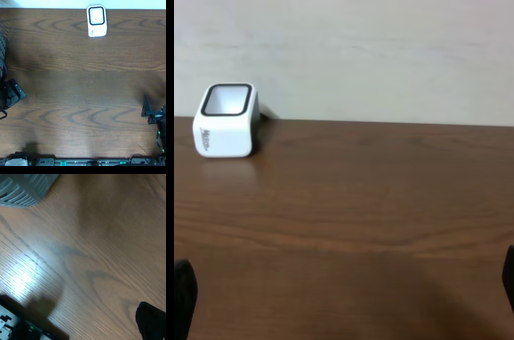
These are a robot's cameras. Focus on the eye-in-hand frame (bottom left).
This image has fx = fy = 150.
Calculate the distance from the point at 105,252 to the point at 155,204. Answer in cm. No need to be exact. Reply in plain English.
In the real scene, the point at 105,252 and the point at 155,204 are separated by 14 cm, point to point.

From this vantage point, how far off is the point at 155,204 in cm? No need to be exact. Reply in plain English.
The range from the camera to the point at 155,204 is 34 cm.

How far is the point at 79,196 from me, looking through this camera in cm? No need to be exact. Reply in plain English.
The point at 79,196 has a depth from the camera of 32 cm.

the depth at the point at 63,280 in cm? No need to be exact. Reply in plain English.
The point at 63,280 appears at a camera distance of 34 cm.

